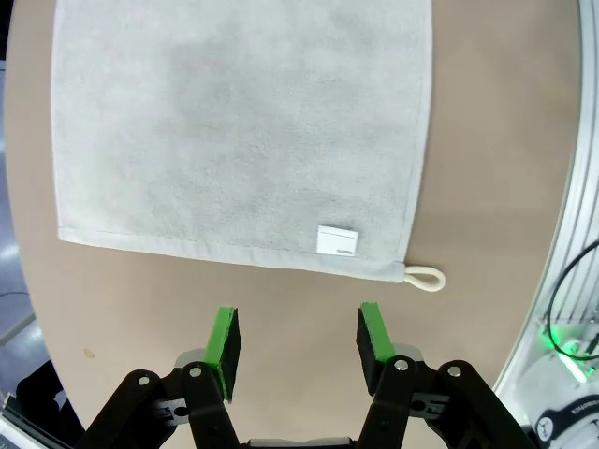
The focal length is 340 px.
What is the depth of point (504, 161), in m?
0.231
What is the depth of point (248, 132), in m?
0.254
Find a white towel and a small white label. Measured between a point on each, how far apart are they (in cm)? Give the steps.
White towel: at (223, 128), depth: about 25.6 cm
Small white label: at (333, 240), depth: about 27.3 cm
Gap across the image: about 12.5 cm
Depth gap = 27.3 - 25.6 = 1.7 cm
Distance = sqrt(gap across the image^2 + depth gap^2) = sqrt(12.5^2 + 1.7^2) = 12.6 cm
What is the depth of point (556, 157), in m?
0.220
